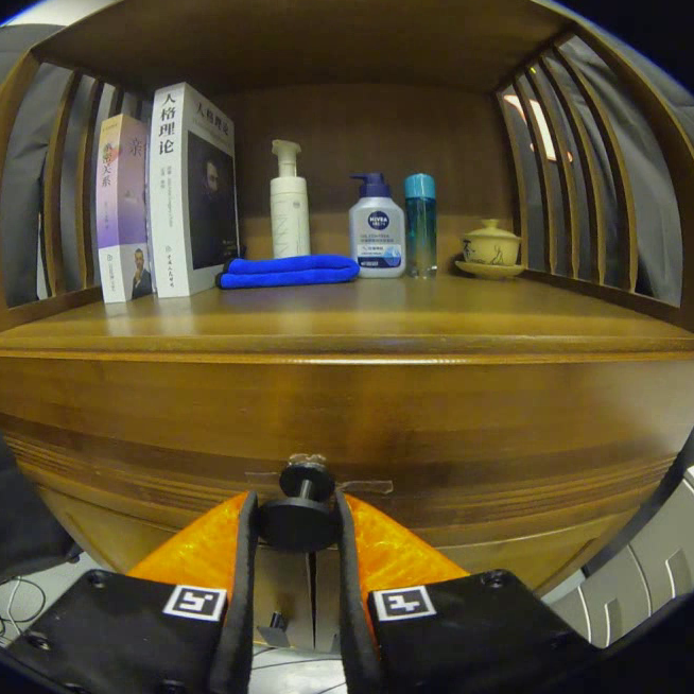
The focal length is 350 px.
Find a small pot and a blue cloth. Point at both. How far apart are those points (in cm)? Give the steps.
Small pot: pixel (490, 244), depth ≈ 33.0 cm
Blue cloth: pixel (316, 269), depth ≈ 32.3 cm
Offset across the image ≈ 20.3 cm
Depth offset = 33.0 − 32.3 = 0.7 cm
Total distance = √(offset across the image² + depth offset²) = √(20.3² + 0.7²) = 20.3 cm
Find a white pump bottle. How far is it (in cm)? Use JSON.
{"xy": [288, 186], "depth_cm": 34.2}
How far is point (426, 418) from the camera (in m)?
0.14
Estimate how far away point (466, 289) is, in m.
0.28
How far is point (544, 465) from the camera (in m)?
0.14
